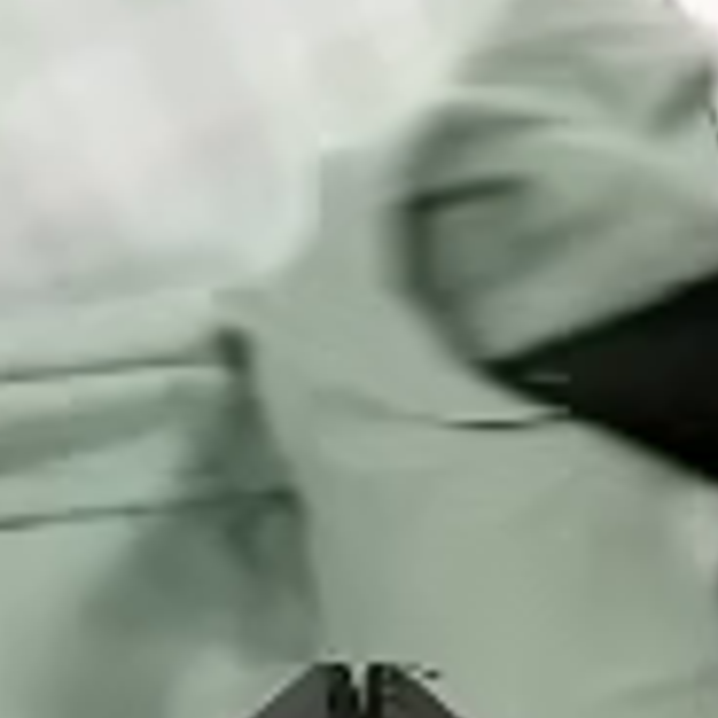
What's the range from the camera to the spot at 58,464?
That's 53.2 cm.
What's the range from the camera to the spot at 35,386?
That's 53.1 cm.
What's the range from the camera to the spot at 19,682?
That's 50.7 cm.
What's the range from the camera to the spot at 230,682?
That's 56.9 cm.
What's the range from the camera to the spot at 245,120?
That's 62.0 cm.
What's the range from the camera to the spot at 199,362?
That's 58.3 cm.
